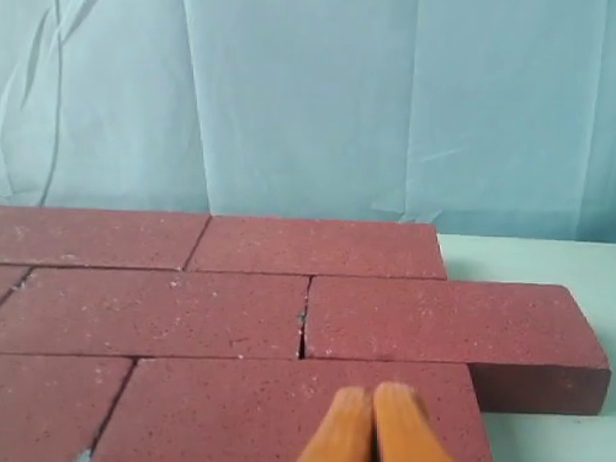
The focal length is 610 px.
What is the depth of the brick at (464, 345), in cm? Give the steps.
True size: about 23.1 cm
Opposite edges: (306, 339), (603, 351)
Size in pixels = sqrt((603 - 306)^2 + (351 - 339)^2) = 297 px
Depth = focal length * true size / size in pixels = 610 * 23.1 / 297 = 47.4 cm
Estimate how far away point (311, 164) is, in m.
0.739
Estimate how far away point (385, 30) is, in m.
0.662
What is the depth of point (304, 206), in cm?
76.6
